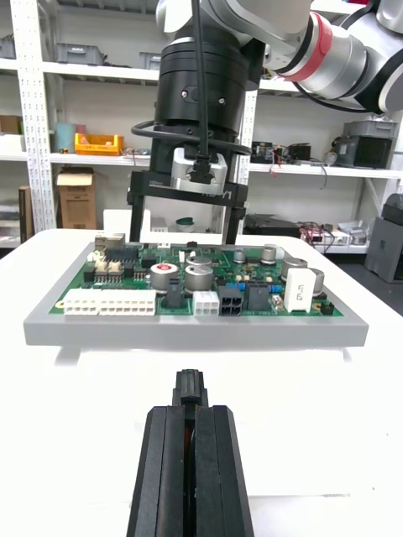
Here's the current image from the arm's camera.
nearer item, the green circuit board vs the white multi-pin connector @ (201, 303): the white multi-pin connector
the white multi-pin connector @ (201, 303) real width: 0.6 inches
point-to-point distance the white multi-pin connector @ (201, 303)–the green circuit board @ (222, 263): 3.7 inches
